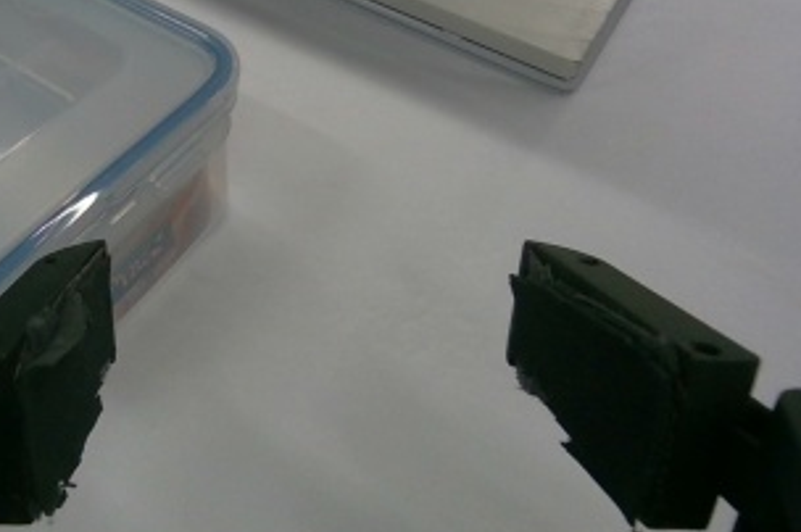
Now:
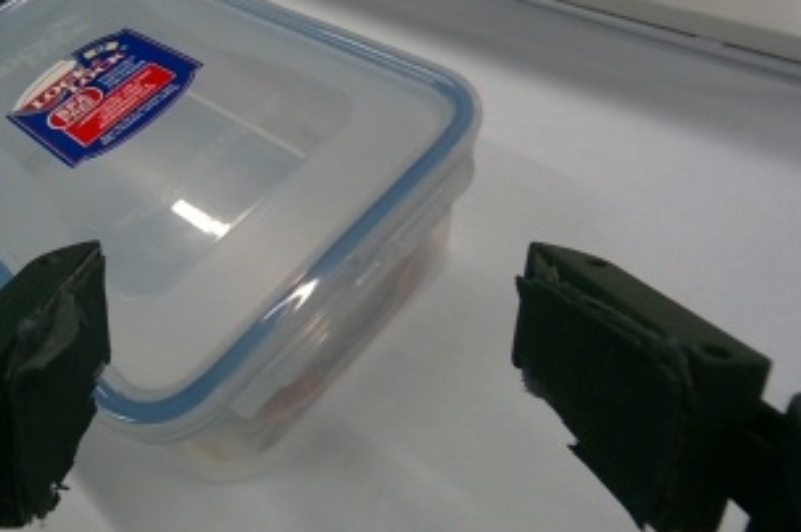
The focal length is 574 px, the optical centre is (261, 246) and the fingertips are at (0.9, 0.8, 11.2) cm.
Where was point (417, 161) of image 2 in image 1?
[178, 110]
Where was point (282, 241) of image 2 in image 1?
[44, 178]
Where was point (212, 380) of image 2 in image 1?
out of view
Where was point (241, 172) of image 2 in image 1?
[8, 112]
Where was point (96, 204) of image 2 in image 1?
out of view
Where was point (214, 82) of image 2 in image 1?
out of view
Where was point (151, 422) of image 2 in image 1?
out of view
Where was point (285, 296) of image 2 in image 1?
[39, 228]
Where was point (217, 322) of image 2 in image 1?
out of view
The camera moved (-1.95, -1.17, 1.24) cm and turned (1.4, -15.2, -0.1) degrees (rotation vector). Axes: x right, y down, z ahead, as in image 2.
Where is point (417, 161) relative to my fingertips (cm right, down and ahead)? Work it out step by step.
In image 1: (178, 110)
Lens distortion: small
Without the rotation = (178, 110) rotated by (-1.4, 15.2, 0.1) degrees = (331, 125)
Shift in x = 331 - 417 = -86 px
Pixels from centre = 331 - 261 = 70 px
Depth = (focal length × move right - pixels from centre × move ahead) / shift = (574 × (-1.95) - 70 × 1.24) / (-86) = (-1119.3 - 86.8) / (-86) = -1206.1 / (-86) = 14.0 cm
Right of the camera = (x - centre x) × depth / focal length = (417 - 261) × 14.0 / 574 = 3.8 cm
Down from the camera = (y - centre y) × depth / focal length = (161 - 246) × 14.0 / 574 = -2.1 cm
From the fingertips = (right, down, depth) - fingertips = (3.8, -2.1, 14.0) - (0.9, 0.8, 11.2) = (2.9, -2.9, 2.8) cm
Would the fingertips close on that exact spot? no
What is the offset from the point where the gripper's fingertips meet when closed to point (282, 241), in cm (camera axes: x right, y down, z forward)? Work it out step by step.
In image 1: (44, 178)
Lens distortion: small
Without the rotation = (44, 178) rotated by (-1.4, 15.2, 0.1) degrees = (206, 196)
Shift in x = 206 - 282 = -76 px
Pixels from centre = 206 - 261 = -55 px
Depth = (focal length × move right - pixels from centre × move ahead) / shift = (574 × (-1.95) - (-55) × 1.24) / (-76) = (-1119.3 - (-68.2)) / (-76) = -1051.1 / (-76) = 13.8 cm
Right of the camera = (x - centre x) × depth / focal length = (282 - 261) × 13.8 / 574 = 0.5 cm
Down from the camera = (y - centre y) × depth / focal length = (241 - 246) × 13.8 / 574 = -0.1 cm
From the fingertips = (right, down, depth) - fingertips = (0.5, -0.1, 13.8) - (0.9, 0.8, 11.2) = (-0.4, -0.9, 2.6) cm
Would the fingertips close on that exact spot? no
